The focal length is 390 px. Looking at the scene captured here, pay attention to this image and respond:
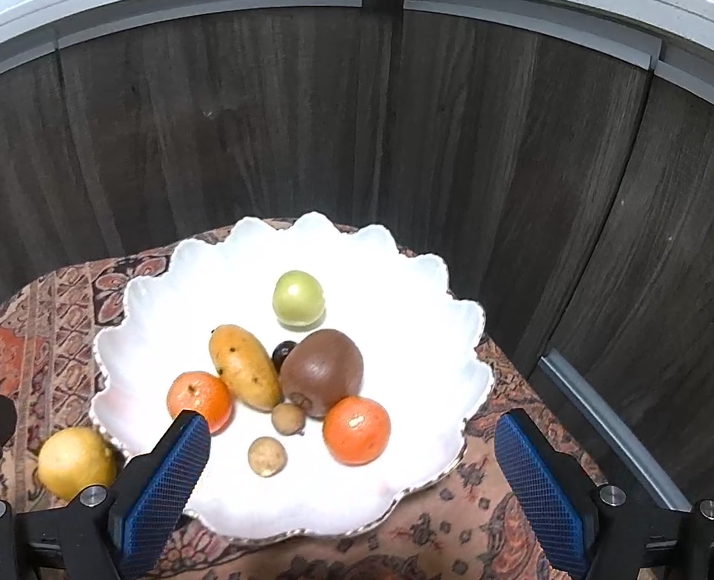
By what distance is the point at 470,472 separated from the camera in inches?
9.99

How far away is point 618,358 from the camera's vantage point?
1.073 feet

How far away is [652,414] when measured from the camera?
0.294m

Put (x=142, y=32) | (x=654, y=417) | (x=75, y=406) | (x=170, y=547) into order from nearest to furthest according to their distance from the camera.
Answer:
(x=170, y=547) < (x=75, y=406) < (x=654, y=417) < (x=142, y=32)

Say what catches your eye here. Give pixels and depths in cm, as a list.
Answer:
- green apple [300,298]: 32.3 cm
- kiwi [322,371]: 25.5 cm
- yellow lemon [76,462]: 19.2 cm
- white scalloped bowl [410,477]: 21.0 cm
- mango [244,366]: 26.3 cm

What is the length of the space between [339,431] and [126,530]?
0.609 ft

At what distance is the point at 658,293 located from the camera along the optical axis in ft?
0.885

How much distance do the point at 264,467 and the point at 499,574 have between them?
0.566ft

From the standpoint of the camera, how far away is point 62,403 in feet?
0.876

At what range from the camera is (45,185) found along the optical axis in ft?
1.253

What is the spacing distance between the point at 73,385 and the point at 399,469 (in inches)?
11.43

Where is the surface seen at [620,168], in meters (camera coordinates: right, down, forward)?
(0.224, -0.105, 0.269)

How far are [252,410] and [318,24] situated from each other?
47.5cm

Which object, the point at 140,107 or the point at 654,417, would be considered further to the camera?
the point at 140,107

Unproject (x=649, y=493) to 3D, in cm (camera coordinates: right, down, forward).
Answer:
(31.8, 21.6, 29.4)

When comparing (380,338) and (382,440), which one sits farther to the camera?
(380,338)

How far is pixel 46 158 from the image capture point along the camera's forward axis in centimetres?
36.4

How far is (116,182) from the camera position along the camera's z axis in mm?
440
